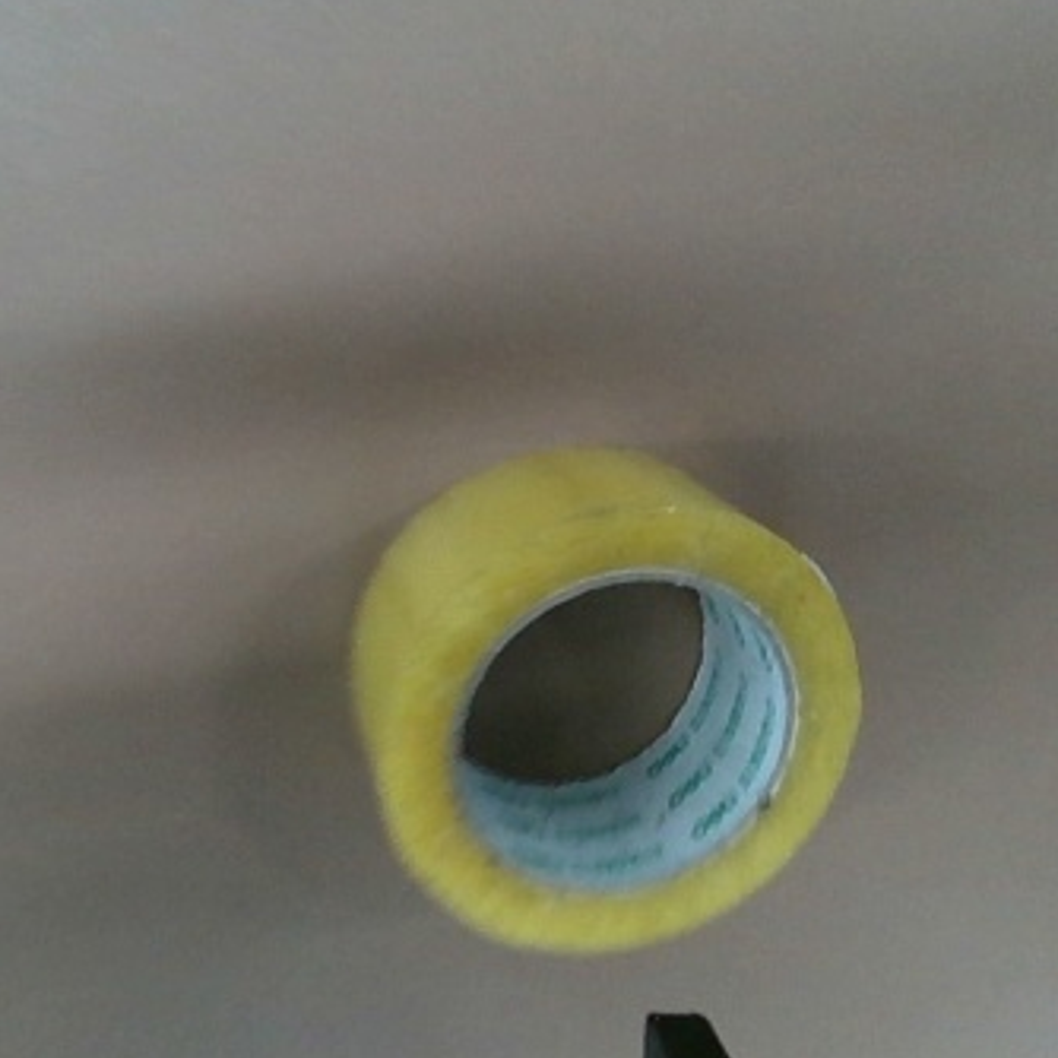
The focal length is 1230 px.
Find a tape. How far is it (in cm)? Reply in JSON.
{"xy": [622, 856], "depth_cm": 28.8}
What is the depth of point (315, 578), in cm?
30.1
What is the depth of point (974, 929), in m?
0.371
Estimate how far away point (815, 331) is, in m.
0.298
